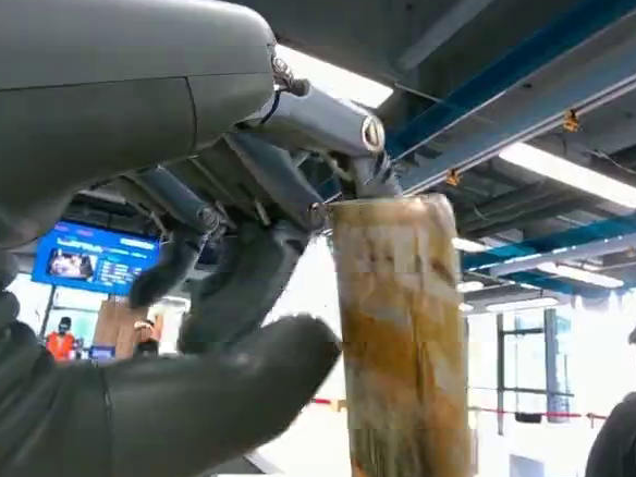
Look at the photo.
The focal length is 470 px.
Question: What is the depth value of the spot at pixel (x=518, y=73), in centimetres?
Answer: 232.0 centimetres

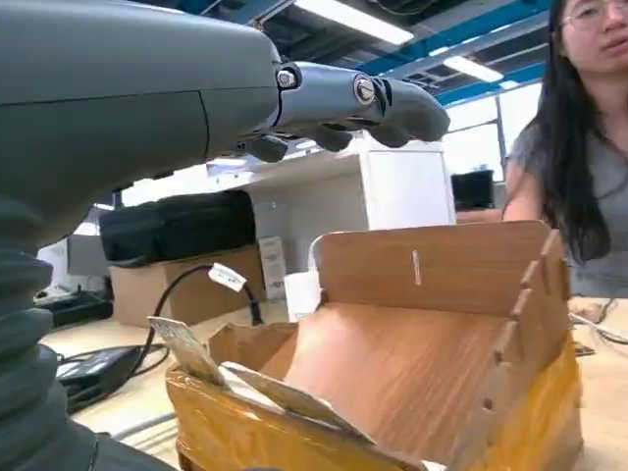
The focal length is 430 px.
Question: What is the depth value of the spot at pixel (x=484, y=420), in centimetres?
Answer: 15.3 centimetres

